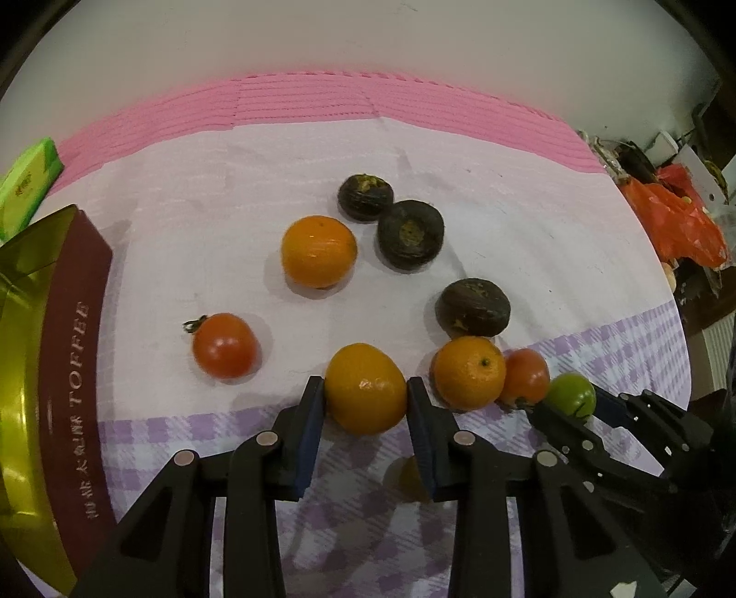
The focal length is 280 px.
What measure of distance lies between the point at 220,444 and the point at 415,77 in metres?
0.479

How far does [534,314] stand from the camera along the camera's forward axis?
0.178 metres

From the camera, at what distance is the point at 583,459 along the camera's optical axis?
0.301 feet

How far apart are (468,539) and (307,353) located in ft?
0.376

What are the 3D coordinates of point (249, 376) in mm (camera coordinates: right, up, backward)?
(-58, -32, -130)

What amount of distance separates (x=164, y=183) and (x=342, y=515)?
25.7 cm

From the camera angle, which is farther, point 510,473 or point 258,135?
point 258,135

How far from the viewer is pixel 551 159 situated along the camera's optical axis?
12.09 inches

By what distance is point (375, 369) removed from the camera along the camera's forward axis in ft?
0.370

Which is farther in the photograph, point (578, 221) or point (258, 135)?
point (578, 221)

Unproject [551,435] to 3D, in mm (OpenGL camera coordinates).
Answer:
(105, -70, -125)

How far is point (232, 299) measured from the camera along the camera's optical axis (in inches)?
5.68

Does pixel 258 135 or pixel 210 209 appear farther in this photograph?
pixel 258 135

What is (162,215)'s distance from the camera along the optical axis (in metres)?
0.156

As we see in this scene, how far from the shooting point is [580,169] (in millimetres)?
327

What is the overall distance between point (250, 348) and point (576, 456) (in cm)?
16.7

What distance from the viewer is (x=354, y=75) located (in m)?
0.287

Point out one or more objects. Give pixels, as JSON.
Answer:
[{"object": "toffee box", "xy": [69, 377]}]
